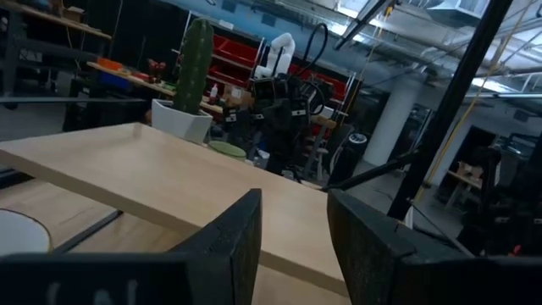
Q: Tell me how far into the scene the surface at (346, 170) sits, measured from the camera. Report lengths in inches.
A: Approximately 78.1 in.
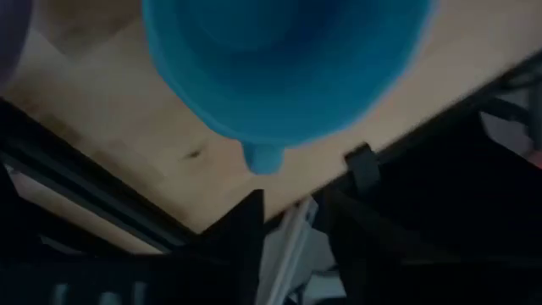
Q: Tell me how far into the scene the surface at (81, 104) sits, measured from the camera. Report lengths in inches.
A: Approximately 6.4 in.
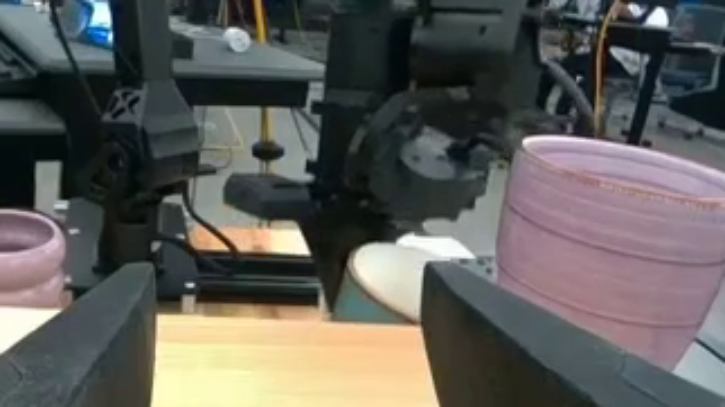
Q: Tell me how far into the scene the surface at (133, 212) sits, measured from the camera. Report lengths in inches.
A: Approximately 24.0 in.
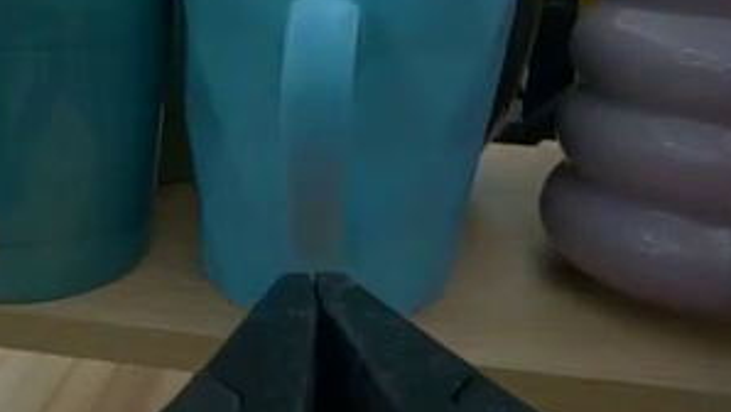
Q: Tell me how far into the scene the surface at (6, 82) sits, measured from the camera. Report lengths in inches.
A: Approximately 6.9 in.
